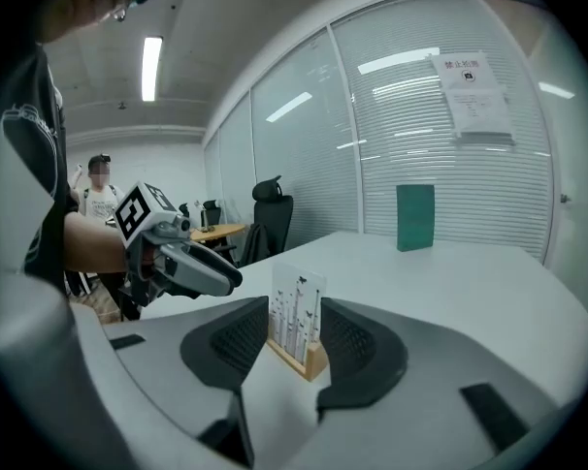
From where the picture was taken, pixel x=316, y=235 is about 1118 mm away.
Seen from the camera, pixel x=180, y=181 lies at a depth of 2764 mm.
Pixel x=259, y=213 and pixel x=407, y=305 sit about 1133 mm from each other.
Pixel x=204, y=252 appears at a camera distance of 211 mm.
